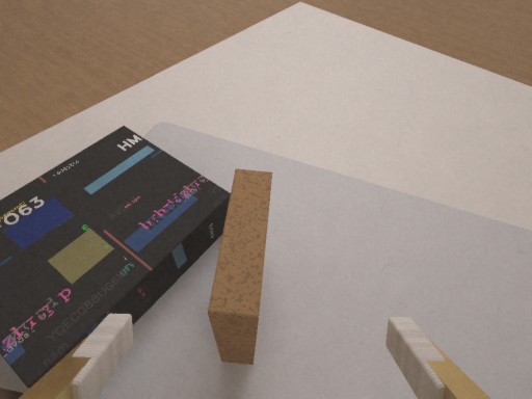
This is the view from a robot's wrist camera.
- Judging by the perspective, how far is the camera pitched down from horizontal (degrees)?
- About 52 degrees.
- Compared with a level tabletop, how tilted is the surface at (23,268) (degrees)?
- About 0 degrees.
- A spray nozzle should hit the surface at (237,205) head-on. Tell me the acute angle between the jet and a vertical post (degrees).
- About 0 degrees.
